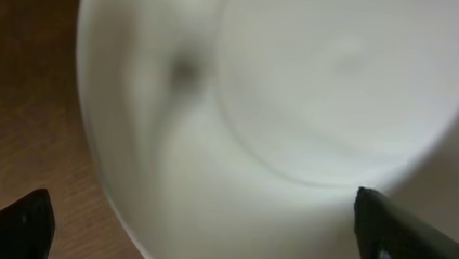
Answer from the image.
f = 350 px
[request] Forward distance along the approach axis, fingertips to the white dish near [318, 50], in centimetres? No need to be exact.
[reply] 7 centimetres
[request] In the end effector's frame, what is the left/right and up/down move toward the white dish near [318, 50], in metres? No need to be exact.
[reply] 0.05 metres right, 0.02 metres up
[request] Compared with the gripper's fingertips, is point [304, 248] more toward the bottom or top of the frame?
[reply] bottom
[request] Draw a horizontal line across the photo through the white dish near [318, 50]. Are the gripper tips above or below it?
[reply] below
